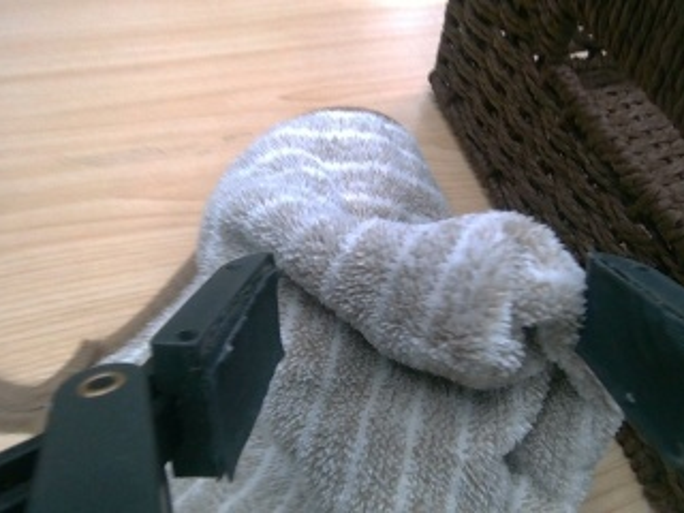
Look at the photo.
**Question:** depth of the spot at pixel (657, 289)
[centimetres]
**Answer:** 7.4 cm

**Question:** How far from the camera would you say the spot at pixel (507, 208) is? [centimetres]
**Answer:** 20.8 cm

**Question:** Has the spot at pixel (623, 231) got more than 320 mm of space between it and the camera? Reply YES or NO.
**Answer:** NO

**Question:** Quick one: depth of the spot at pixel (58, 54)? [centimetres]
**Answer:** 27.9 cm

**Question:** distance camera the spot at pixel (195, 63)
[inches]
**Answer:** 10.9 in

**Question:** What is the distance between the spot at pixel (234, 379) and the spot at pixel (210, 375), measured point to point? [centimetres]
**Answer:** 0.7 cm

